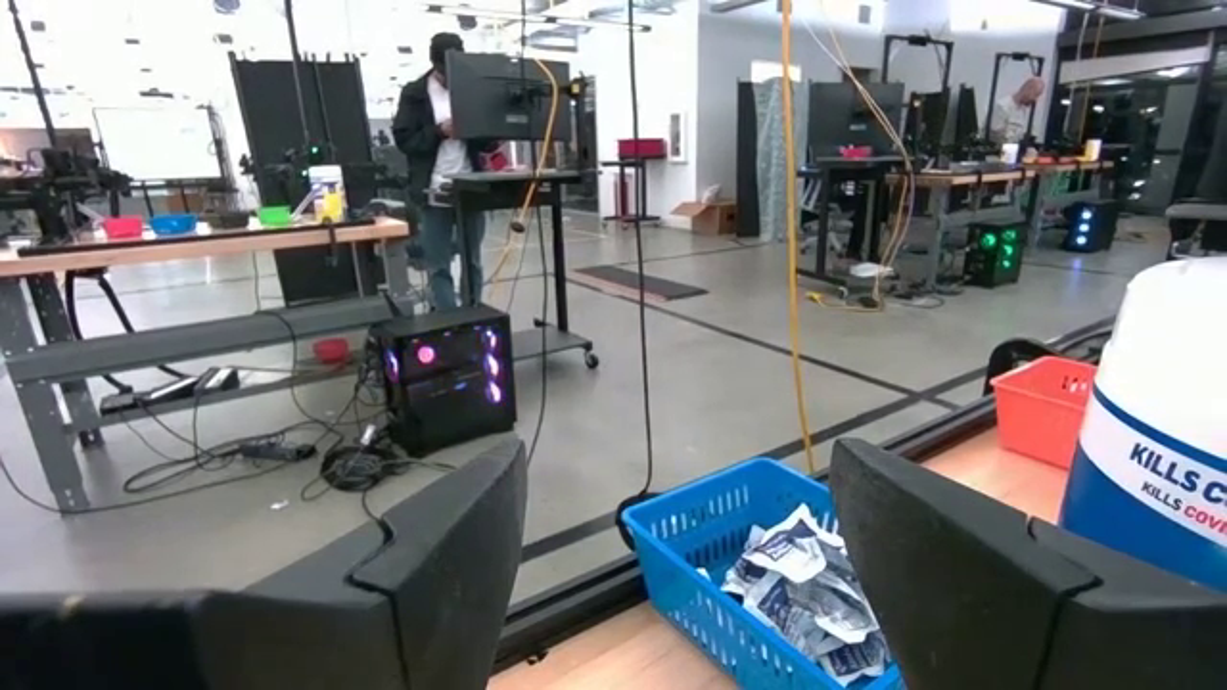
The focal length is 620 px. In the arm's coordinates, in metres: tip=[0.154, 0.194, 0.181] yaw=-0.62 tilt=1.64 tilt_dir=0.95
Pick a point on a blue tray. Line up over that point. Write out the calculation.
Blue tray: pixel (714, 618)
Where the gripper would land: below the image
Error right in the image ~ 0.029 m
Error up in the image ~ 0.137 m
Image right, in the arm's axes = (cos(yaw), sin(yaw)) = (cos(-0.62), sin(-0.62)) = (0.814, -0.581)
Image up, in the arm's axes = (-sin(yaw), cos(yaw)) = (0.581, 0.814)
Move = error right * image right + error up * image up = 0.029 * (0.814, -0.581) + 0.137 * (0.581, 0.814) = (0.103, 0.095) m
Target = tip + move = (0.154, 0.194) + (0.103, 0.095) = (0.257, 0.289) m
Distance to move = sqrt(0.103**2 + 0.095**2) = 0.140 m
Lined up already (within 0.02 m)? 0.140 >= 0.02, so no
